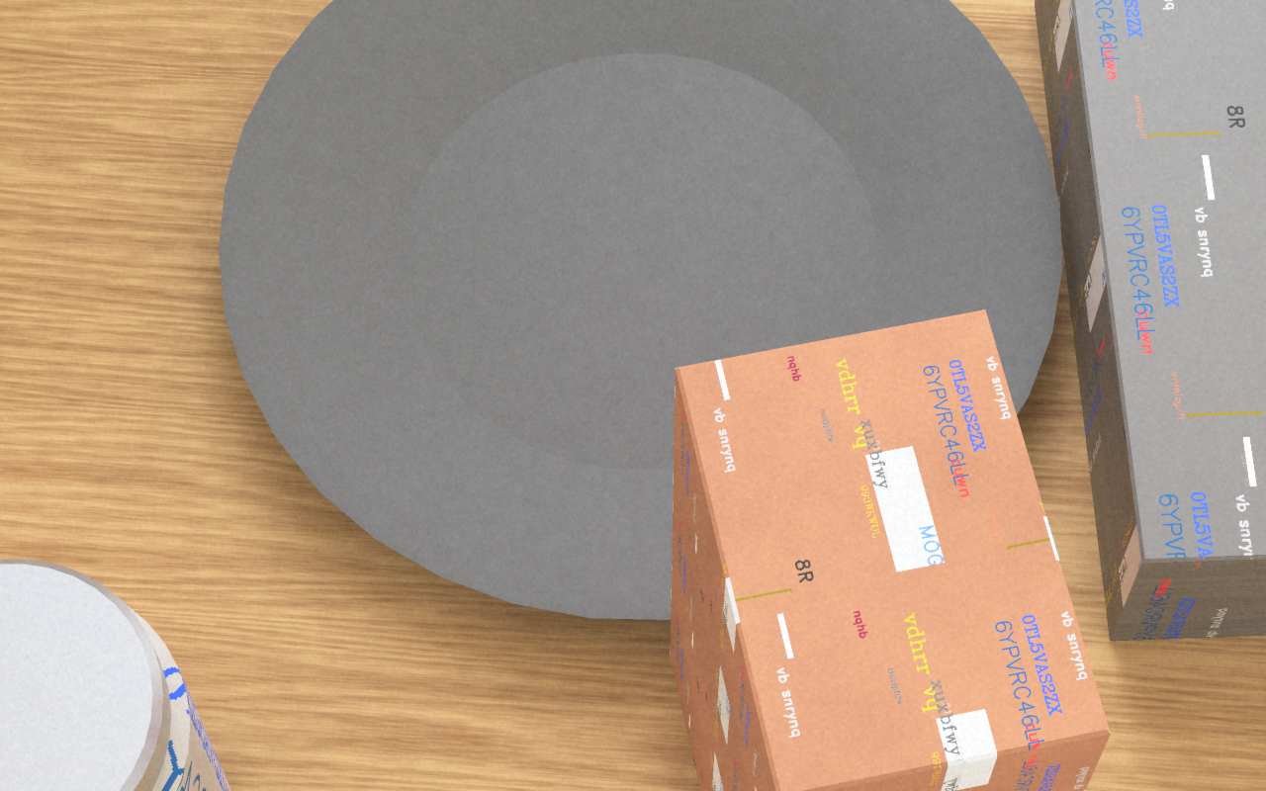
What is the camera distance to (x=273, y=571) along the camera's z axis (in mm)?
733

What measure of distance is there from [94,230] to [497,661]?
170 millimetres

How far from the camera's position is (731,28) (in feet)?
2.612

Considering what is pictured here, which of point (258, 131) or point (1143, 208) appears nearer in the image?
point (1143, 208)

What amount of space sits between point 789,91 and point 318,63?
0.432ft

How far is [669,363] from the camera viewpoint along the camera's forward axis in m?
0.754

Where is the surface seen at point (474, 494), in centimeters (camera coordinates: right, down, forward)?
(-4.1, 2.6, 72.9)

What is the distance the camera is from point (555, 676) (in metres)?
0.720

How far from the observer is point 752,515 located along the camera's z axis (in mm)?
556

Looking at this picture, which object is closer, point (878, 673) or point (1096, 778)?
point (878, 673)

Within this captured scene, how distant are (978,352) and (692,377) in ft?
0.191

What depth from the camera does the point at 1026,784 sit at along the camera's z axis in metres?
0.556

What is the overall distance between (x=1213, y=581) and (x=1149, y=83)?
13.5 cm

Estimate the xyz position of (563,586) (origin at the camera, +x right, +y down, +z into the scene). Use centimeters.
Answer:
(-1.8, 4.8, 71.2)

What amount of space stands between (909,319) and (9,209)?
0.250 metres

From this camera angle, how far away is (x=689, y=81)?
0.793 metres

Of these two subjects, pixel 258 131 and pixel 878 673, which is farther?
pixel 258 131

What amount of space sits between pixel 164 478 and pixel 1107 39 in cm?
27.4

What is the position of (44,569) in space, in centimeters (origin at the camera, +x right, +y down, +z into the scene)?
(-12.8, 3.8, 61.3)

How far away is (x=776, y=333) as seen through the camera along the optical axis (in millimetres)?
758

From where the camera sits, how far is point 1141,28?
2.430 ft

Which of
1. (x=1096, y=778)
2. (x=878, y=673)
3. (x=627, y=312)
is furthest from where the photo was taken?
(x=627, y=312)

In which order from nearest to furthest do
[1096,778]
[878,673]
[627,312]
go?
[878,673], [1096,778], [627,312]
